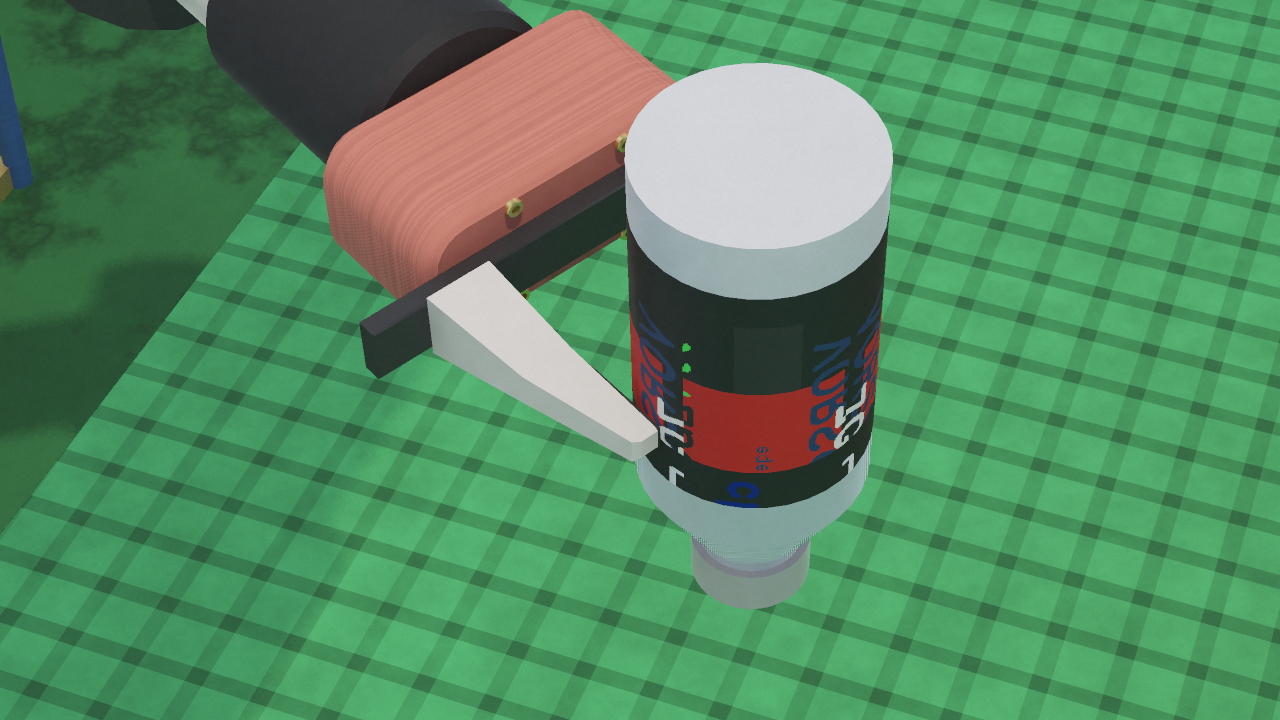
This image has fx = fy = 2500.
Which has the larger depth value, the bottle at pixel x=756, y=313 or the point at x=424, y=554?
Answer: point at x=424, y=554
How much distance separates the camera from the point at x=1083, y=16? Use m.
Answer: 2.55
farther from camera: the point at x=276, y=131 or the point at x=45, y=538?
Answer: point at x=45, y=538
